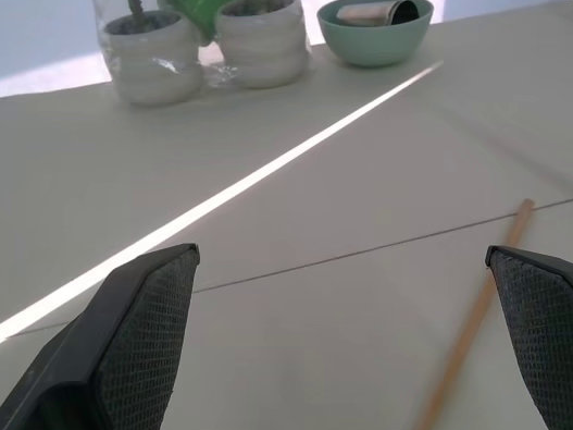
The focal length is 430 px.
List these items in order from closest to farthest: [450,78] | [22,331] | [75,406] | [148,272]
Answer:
[75,406] < [148,272] < [22,331] < [450,78]

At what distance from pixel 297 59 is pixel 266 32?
0.149ft

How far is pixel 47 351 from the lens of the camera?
6.2cm

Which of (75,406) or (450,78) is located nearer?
(75,406)

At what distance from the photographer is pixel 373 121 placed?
395mm

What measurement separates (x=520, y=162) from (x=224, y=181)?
229 mm

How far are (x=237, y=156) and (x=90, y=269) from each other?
0.498 feet

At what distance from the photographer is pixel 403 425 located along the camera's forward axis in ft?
0.570

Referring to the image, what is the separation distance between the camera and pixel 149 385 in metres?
0.072

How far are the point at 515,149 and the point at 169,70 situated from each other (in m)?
0.352

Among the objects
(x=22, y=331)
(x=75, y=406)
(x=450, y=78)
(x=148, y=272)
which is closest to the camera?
(x=75, y=406)

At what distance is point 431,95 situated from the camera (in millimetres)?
419

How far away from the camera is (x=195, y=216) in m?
0.317

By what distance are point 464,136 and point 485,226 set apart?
11.6 centimetres

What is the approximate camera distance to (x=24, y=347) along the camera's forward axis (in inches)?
9.44

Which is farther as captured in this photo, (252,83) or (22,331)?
(252,83)

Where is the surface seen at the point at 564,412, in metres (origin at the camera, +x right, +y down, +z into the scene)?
(0.048, 0.034, 0.070)

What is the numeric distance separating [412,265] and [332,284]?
4.9 cm

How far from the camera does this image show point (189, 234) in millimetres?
302

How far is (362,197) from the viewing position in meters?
0.307

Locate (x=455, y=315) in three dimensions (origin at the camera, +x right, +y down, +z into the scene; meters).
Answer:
(0.087, 0.052, 0.216)

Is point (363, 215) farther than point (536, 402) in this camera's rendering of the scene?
Yes

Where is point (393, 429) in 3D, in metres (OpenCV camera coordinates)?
(0.044, 0.089, 0.173)
